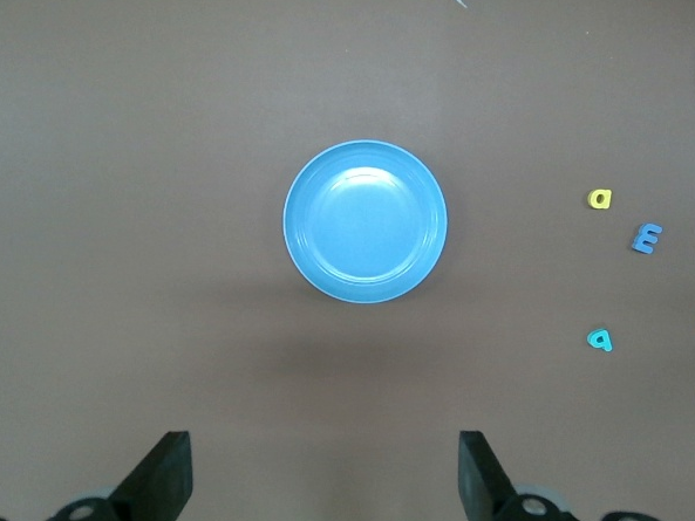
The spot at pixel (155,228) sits 0.578 m from the camera.
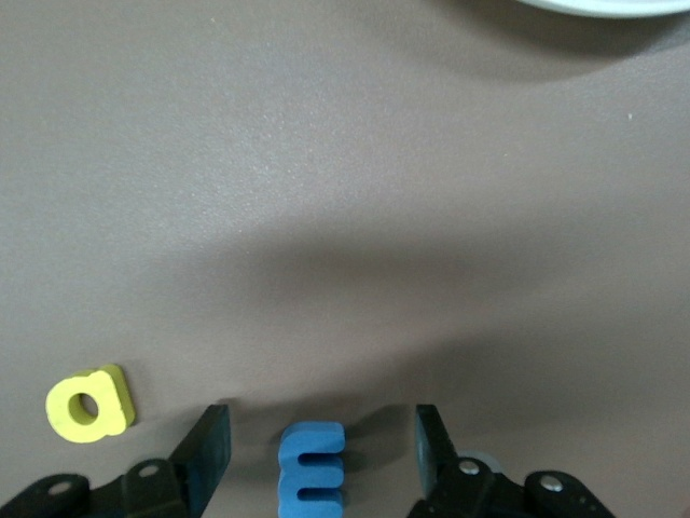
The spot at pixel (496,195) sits 0.155 m from the camera.
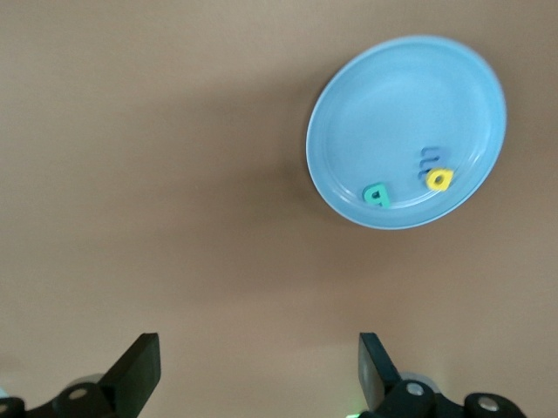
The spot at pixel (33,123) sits 0.366 m from the camera.
